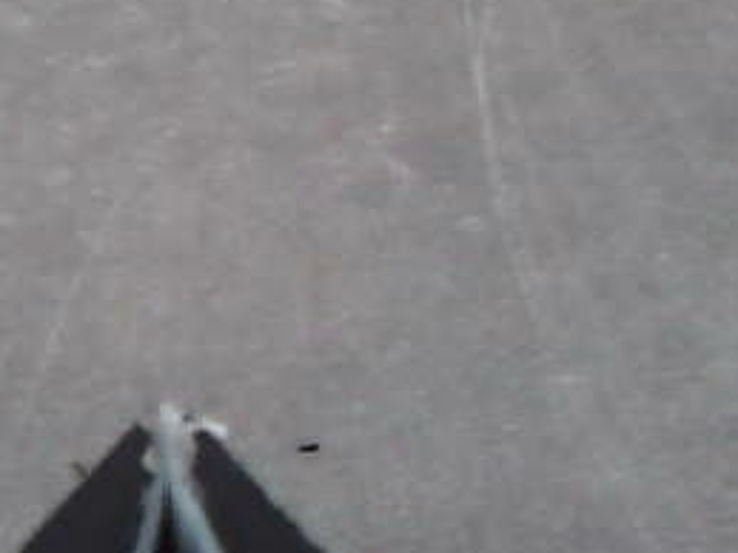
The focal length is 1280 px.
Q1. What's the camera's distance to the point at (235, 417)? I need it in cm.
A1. about 30 centimetres

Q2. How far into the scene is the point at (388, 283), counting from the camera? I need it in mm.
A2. about 346 millimetres

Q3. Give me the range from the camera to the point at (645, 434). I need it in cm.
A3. about 31 centimetres

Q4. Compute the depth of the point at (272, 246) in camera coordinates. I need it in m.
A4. about 0.36 metres

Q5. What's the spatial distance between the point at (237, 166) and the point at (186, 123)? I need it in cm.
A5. about 3 centimetres

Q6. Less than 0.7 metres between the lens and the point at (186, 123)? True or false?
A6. true

